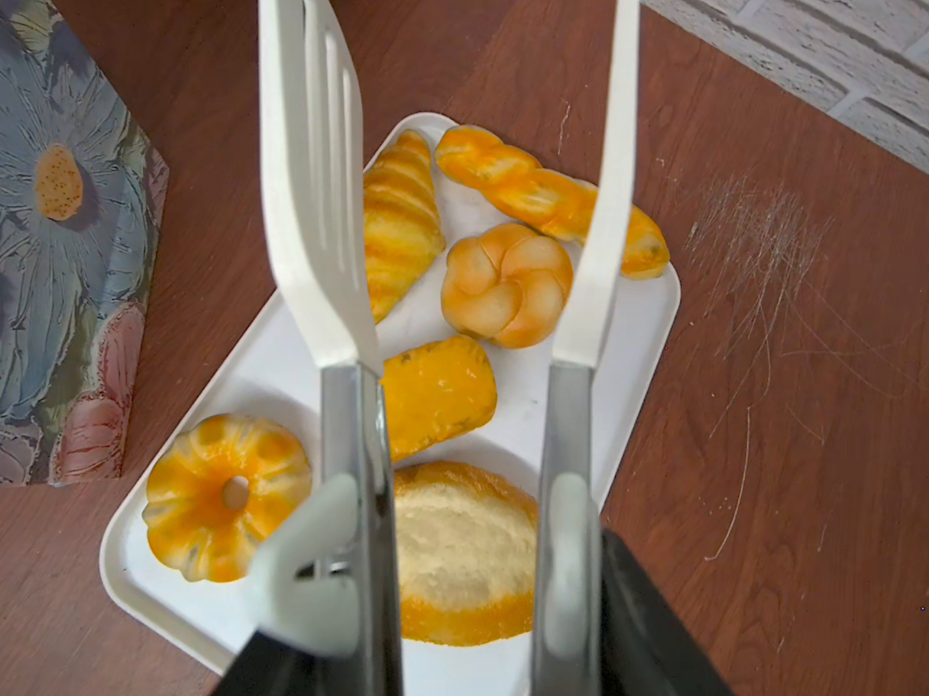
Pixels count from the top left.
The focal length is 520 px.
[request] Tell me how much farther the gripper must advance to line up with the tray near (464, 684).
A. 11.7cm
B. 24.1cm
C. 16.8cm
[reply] A
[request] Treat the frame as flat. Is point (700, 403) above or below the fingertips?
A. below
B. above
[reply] B
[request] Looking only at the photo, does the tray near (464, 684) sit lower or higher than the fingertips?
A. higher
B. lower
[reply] B
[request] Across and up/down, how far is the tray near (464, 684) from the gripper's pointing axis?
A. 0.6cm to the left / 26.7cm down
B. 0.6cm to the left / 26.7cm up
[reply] A
